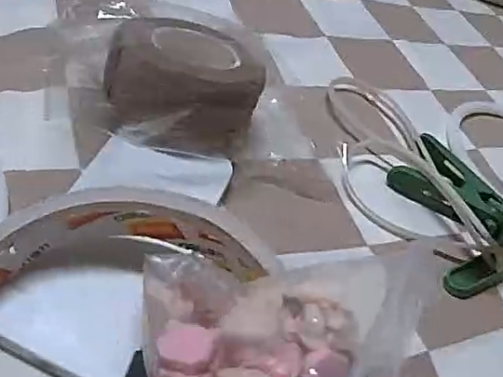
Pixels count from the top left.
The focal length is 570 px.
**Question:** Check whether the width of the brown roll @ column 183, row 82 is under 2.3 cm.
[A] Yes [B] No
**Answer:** B

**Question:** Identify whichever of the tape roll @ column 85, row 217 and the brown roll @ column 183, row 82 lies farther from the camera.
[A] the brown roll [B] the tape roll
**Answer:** A

